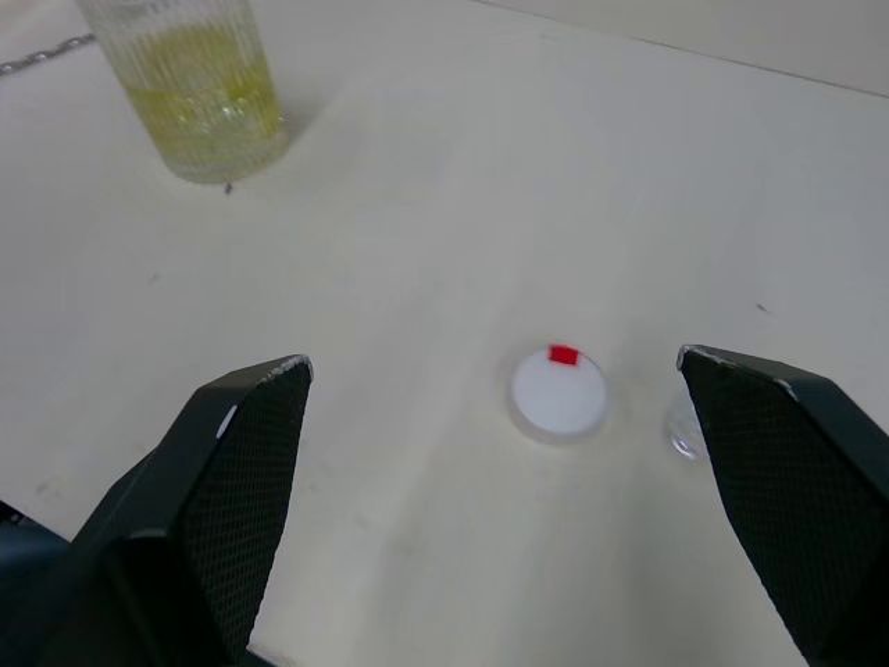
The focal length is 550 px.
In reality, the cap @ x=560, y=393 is 3.6 centimetres wide.
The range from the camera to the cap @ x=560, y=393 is 20.7 centimetres.
